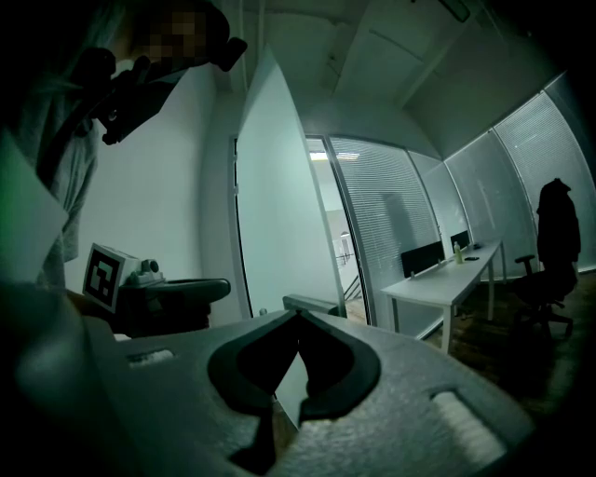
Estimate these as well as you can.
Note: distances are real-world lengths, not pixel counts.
dist the spot at 319,121 to the spot at 192,238? No need to be exact. Reply in plain English.
The Euclidean distance from the spot at 319,121 to the spot at 192,238 measures 64 inches.
So how far away from us is the spot at 192,238 in this picture? No need to be exact. Reply in plain English.
The camera is separated from the spot at 192,238 by 30 inches.
What's the spatial distance between the spot at 378,155 and the spot at 324,122? No need to be exact. Reply in plain English.
The direct distance between the spot at 378,155 and the spot at 324,122 works out to 28 inches.
which is deeper the spot at 319,121 or the spot at 233,157
Reply in plain English.
Given the spot at 319,121 and the spot at 233,157, the farther one from the lens is the spot at 319,121.
Is distance camera to the spot at 242,275 smaller than 17 inches? (Y/N)
N
Between the spot at 242,275 and the spot at 244,282, what's the distance? No need to be exact. Reply in plain English.
The vector from the spot at 242,275 to the spot at 244,282 has a length of 2 inches.
